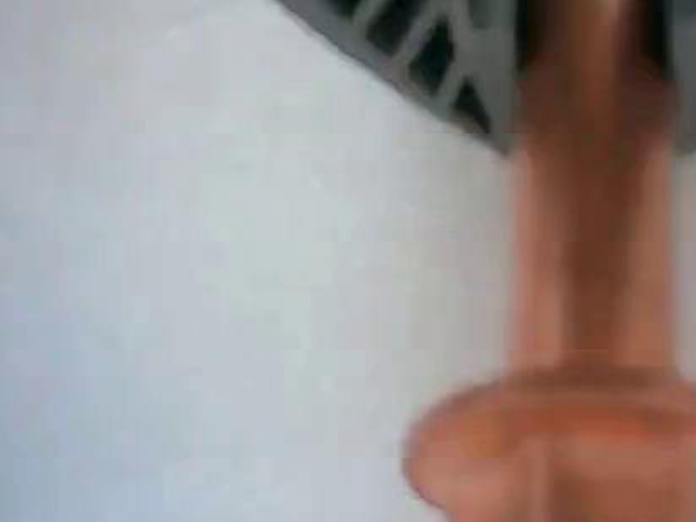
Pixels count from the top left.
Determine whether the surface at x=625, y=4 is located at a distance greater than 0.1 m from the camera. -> no
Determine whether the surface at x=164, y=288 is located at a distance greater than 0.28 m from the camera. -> no
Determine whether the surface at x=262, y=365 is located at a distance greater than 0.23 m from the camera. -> no
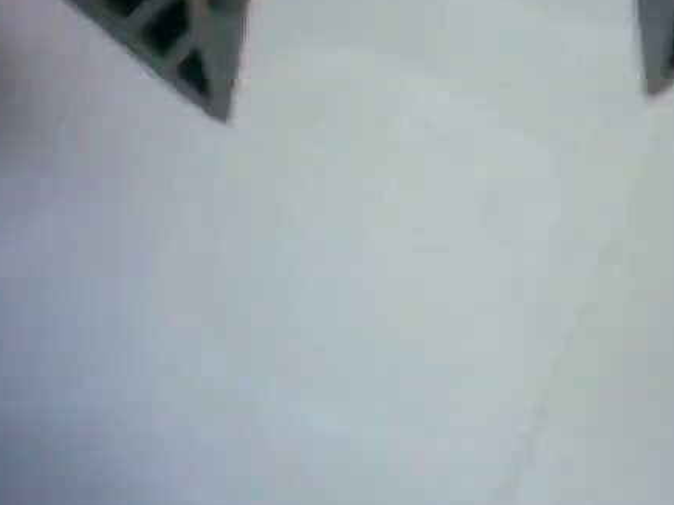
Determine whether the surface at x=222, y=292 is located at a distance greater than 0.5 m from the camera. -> no
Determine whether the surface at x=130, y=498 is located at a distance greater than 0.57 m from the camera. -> no
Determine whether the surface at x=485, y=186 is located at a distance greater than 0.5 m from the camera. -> no
